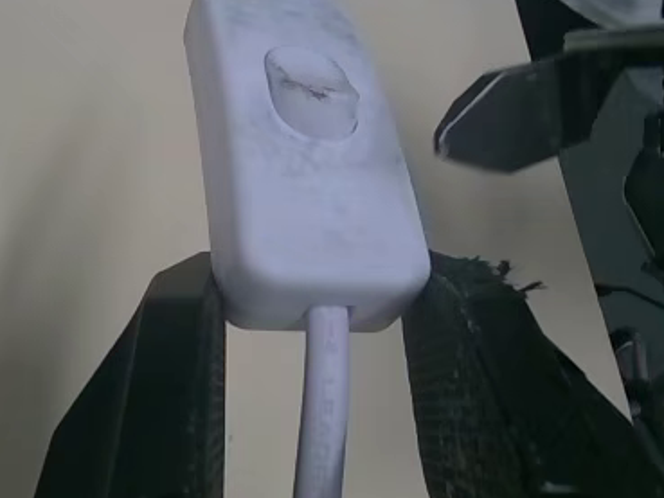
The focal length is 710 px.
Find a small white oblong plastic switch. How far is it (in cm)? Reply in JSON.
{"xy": [314, 218], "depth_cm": 8.7}
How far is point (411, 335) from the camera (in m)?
0.09
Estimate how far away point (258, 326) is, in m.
0.09
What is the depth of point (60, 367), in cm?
18.3
